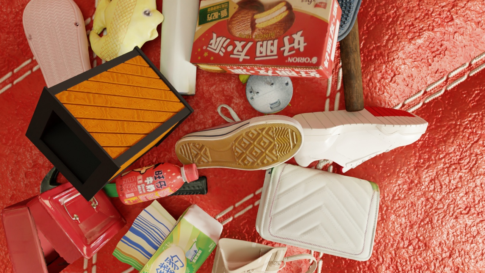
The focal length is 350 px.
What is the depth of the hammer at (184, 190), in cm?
66.7
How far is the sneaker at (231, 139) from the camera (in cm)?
62.1
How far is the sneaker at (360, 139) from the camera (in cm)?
62.5
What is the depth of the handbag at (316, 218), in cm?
62.7
